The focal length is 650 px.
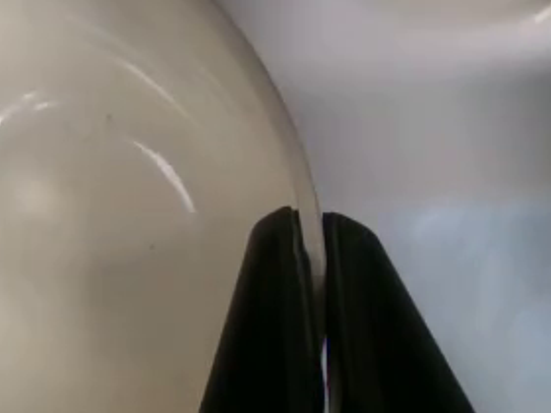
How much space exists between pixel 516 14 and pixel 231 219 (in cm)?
19.8

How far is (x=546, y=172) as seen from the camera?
20.62 inches

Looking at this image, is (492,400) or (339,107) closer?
(339,107)

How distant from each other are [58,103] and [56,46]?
0.016 meters

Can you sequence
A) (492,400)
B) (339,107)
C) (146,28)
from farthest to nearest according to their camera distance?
(492,400), (339,107), (146,28)

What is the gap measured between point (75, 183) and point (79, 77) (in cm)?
2.8

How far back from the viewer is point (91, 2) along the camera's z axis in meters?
0.153

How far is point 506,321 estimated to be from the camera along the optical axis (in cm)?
63.3

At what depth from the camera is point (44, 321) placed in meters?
0.179

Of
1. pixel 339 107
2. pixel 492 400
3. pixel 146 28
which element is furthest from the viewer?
pixel 492 400

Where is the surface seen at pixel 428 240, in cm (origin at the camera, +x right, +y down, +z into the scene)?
(15.7, 3.6, 66.8)

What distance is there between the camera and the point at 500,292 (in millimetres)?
639

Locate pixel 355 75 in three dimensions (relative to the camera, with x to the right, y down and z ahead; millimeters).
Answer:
(37, -61, 309)

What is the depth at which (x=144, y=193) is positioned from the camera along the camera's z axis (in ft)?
0.570

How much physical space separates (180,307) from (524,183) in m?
0.428

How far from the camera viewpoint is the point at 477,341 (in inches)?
25.04

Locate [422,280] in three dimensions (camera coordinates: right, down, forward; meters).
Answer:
(0.150, 0.076, 0.662)

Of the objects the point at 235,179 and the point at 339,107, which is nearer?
the point at 235,179

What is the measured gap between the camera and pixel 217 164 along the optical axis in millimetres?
161

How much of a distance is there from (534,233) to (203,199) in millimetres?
549

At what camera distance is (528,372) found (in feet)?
2.024

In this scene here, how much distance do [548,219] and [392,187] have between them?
18.8 centimetres

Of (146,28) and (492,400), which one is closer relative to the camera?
(146,28)
